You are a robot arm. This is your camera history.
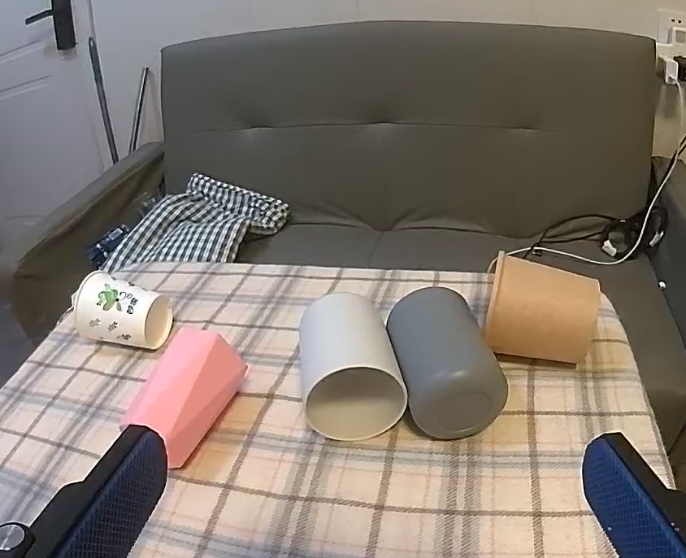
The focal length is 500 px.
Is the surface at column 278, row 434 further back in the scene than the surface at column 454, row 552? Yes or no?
Yes
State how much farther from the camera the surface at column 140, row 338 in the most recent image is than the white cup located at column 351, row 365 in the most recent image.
Approximately 116 mm
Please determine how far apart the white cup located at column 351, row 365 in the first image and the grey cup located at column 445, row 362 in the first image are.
Approximately 63 mm
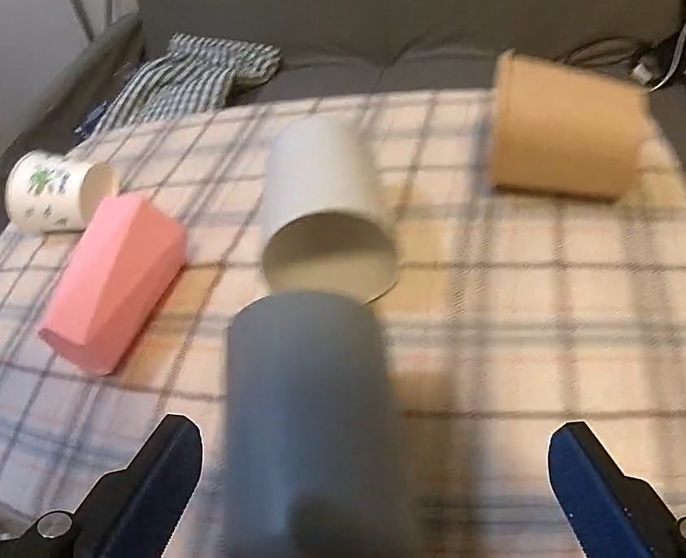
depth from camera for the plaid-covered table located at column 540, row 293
Approximately 254 mm
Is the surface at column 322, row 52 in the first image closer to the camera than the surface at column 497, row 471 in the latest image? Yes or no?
No
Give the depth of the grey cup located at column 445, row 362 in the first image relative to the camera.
Approximately 326 mm
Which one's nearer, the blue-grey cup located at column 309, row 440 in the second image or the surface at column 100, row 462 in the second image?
The blue-grey cup located at column 309, row 440 in the second image
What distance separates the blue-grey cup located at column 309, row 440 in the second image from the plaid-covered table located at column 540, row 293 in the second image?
Approximately 159 mm
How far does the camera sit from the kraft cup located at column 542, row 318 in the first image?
Approximately 364 mm
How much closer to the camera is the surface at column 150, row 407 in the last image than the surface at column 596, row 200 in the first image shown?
701 mm
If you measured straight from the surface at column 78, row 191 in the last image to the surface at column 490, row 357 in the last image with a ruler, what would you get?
Approximately 313 mm
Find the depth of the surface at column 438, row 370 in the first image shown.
Approximately 322 mm
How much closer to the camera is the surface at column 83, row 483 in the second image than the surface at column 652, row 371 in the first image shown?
422 mm
